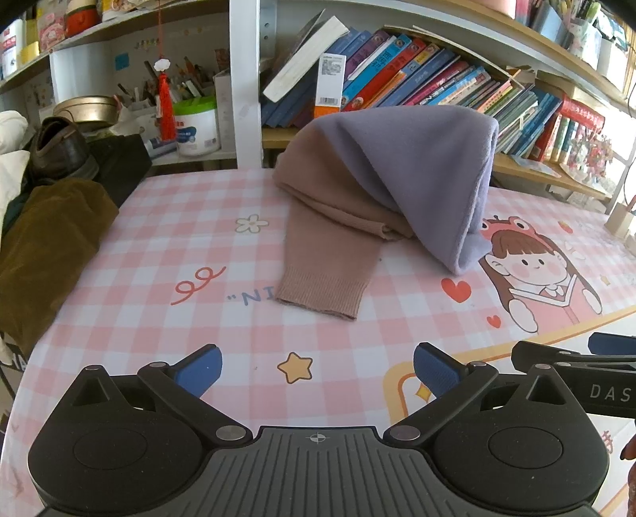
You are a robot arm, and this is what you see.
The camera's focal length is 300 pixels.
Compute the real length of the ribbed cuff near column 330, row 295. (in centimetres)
7 centimetres
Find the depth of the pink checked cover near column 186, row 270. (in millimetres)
271 millimetres
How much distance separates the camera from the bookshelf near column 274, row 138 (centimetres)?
44 centimetres
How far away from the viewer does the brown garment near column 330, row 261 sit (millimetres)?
284 millimetres
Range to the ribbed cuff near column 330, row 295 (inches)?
10 inches
